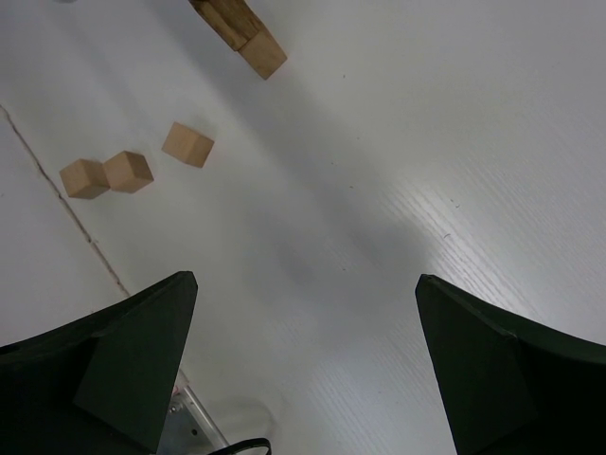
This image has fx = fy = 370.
1. Side offset from my fingertips to the small light tan wooden cube at pixel [186, 144]?
Maybe 4.3 inches to the left.
2. Side offset from my fingertips to the wood block at pixel [85, 180]?
Maybe 8.6 inches to the left.
3. How far forward until the jaws are level with the small light tan wooden cube at pixel [186, 144]?
About 8.0 inches, forward only.
4. Measured only along the gripper's pointing direction, how far away from the fingertips is the wood block at pixel [85, 180]?
Close to 7.9 inches.
